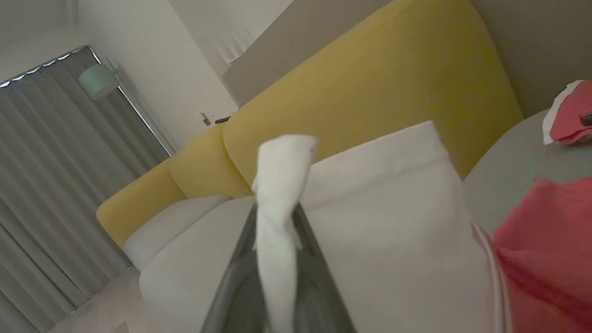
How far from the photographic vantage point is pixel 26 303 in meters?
2.645

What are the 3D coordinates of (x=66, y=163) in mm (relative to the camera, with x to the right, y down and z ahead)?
(-2148, -32, 2968)

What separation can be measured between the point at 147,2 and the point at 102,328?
2.024m

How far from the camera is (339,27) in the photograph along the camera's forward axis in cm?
115.8

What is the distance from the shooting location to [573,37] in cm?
75.6

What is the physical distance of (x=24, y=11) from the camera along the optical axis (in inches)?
102.07

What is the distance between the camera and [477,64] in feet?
2.551

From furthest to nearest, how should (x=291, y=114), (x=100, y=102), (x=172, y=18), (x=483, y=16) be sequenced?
(x=100, y=102), (x=172, y=18), (x=291, y=114), (x=483, y=16)

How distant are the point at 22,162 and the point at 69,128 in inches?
19.72

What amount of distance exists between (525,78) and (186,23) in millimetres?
1576

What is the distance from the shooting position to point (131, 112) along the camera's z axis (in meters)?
3.345

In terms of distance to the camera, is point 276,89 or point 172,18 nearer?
point 276,89

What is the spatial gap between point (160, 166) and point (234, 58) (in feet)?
4.250

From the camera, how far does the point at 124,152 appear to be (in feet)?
10.677

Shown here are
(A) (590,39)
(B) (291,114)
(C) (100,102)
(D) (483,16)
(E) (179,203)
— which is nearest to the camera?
(A) (590,39)

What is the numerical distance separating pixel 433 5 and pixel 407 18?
0.291 ft

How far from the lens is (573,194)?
334mm

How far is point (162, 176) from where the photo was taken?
2559 mm

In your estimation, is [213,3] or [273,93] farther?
[213,3]

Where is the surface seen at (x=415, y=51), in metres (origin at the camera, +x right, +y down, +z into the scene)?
(0.243, -0.235, 0.706)

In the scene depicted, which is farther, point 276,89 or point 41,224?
point 41,224

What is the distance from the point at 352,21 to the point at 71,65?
3.151 metres

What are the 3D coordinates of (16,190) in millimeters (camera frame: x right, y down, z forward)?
(-2462, 204, 2731)
